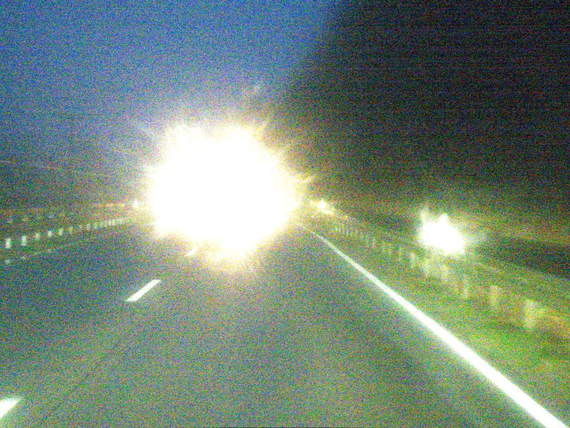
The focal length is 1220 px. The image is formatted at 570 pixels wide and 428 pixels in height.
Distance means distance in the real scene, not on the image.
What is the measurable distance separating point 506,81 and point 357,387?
22.0 metres

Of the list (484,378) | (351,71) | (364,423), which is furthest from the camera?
(351,71)

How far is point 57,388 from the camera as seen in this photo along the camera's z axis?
889 cm

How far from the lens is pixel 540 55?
28.4m

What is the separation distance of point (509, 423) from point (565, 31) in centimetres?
1802

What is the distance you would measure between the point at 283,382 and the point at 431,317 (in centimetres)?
531

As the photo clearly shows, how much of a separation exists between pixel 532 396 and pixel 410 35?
34415 millimetres

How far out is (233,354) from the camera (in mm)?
10891

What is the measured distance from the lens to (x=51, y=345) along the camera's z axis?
11.2m

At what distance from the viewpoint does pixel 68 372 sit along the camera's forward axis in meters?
10.1

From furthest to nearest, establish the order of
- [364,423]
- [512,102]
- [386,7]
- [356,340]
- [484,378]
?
1. [386,7]
2. [512,102]
3. [356,340]
4. [484,378]
5. [364,423]

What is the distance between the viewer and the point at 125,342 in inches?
464

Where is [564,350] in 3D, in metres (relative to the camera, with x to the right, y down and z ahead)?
(2.58, 1.25, 11.30)

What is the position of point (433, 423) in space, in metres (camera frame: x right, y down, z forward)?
(0.95, 1.33, 7.81)

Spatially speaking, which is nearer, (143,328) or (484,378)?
(484,378)

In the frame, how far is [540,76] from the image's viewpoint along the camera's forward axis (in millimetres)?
27345

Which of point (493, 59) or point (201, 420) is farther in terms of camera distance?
point (493, 59)

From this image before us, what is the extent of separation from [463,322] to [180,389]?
18.3ft

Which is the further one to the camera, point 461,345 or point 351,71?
point 351,71

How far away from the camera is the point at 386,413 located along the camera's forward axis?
8078 mm

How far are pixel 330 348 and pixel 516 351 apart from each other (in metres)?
1.73

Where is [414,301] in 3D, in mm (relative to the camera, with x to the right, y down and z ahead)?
(1748, 1166, 16490)

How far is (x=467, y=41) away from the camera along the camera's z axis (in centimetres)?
3921
